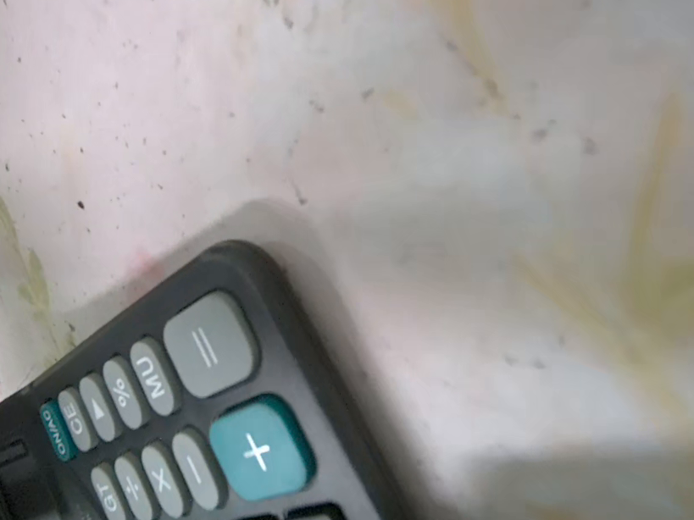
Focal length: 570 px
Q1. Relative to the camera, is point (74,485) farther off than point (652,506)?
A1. Yep

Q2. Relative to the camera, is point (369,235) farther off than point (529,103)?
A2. Yep

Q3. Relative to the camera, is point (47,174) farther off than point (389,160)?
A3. Yep

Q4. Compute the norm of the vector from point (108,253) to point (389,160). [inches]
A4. 3.9 in

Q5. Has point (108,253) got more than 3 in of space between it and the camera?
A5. Yep

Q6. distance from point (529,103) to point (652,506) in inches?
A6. 2.1 in

